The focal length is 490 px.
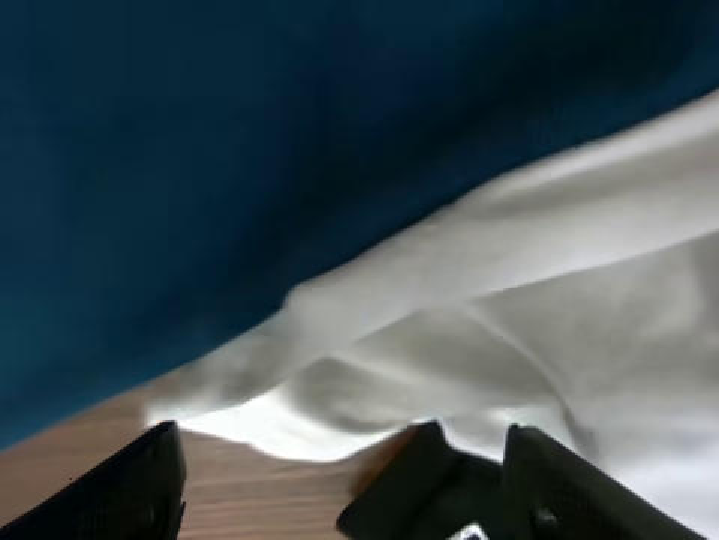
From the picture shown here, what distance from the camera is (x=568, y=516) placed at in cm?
7.1

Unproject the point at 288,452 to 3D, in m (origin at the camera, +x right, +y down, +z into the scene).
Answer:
(-0.021, 0.054, 0.145)

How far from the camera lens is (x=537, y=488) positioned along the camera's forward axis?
8.1cm

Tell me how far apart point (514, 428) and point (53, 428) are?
0.157 metres

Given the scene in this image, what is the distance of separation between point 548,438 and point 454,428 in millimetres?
45

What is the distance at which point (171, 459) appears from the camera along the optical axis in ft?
0.287

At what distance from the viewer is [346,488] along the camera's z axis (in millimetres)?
149

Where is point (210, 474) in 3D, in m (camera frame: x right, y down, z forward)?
(-0.049, 0.068, 0.160)

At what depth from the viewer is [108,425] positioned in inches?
6.29

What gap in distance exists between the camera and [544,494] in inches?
3.10

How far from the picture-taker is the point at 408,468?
0.438 ft

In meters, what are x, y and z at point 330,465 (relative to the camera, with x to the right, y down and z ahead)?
(-0.009, 0.059, 0.146)

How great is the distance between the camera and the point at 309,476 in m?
0.150

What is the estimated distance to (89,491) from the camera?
2.53 inches

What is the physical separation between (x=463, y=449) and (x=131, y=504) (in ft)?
0.276
